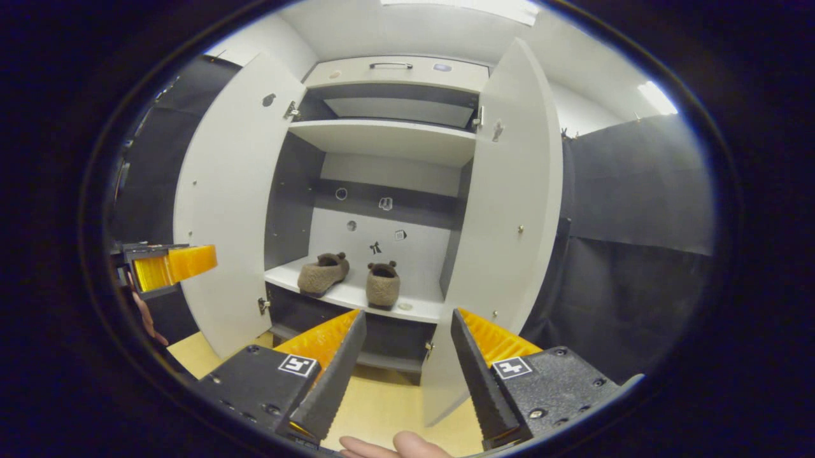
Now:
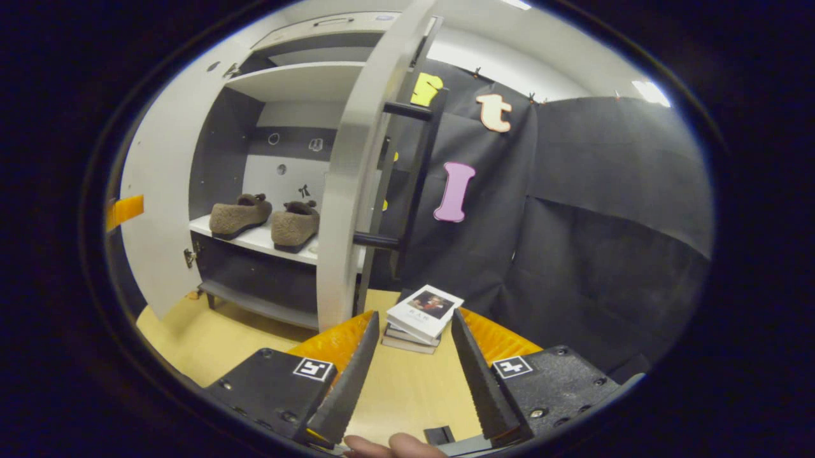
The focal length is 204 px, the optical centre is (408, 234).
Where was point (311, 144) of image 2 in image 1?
[381, 202]
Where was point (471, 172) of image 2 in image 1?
hidden
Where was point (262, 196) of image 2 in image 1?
[342, 254]
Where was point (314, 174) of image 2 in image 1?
[385, 232]
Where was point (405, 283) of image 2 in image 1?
hidden
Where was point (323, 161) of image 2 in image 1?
[392, 219]
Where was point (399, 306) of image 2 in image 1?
hidden
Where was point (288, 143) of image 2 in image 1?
[356, 199]
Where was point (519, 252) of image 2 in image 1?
[565, 288]
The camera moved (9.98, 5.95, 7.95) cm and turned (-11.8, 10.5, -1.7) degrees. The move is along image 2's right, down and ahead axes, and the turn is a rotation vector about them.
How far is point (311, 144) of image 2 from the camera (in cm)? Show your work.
Same point in image 1: (381, 202)
Lens distortion: too large to triangulate
Depth by eye: about 53.2 cm
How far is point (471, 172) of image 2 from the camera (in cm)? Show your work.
Same point in image 1: hidden, so can't triangulate
Depth by eye: about 85.3 cm
